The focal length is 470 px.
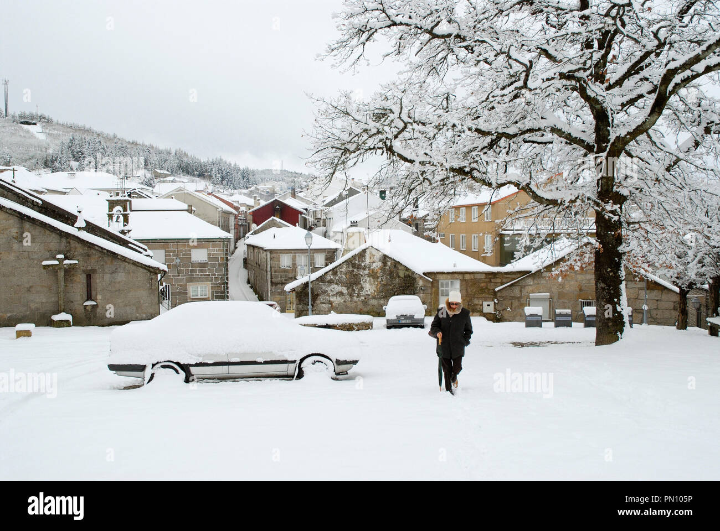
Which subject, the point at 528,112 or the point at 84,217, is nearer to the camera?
the point at 528,112

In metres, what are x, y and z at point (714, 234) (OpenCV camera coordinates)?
(8.66, -0.75, 11.60)

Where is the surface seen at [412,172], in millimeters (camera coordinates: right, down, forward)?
(1279, -2257, 11477)

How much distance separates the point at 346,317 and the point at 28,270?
10811mm

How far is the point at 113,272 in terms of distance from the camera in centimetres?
1681

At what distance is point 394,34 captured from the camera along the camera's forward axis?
1097cm

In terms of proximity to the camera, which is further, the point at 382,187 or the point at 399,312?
the point at 399,312

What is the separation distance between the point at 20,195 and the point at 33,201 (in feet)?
1.41

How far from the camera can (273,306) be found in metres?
15.8

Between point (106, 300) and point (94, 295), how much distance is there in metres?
0.42

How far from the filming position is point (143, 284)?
1712 cm

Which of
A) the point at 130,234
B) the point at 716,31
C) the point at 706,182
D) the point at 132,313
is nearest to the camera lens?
the point at 716,31

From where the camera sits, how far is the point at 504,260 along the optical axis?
44.5 m

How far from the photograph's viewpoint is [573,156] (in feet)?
42.9

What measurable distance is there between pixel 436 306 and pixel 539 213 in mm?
12620

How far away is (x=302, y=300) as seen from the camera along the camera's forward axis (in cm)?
2298

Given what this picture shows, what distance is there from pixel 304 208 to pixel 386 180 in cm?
6373

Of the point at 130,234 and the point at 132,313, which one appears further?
the point at 130,234

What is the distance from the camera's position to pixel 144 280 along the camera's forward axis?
1712 centimetres

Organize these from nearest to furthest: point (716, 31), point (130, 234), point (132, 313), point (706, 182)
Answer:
point (716, 31) < point (706, 182) < point (132, 313) < point (130, 234)

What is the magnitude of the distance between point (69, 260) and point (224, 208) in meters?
57.4

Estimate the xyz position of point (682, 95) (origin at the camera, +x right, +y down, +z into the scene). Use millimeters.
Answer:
(7685, -4064, 11320)
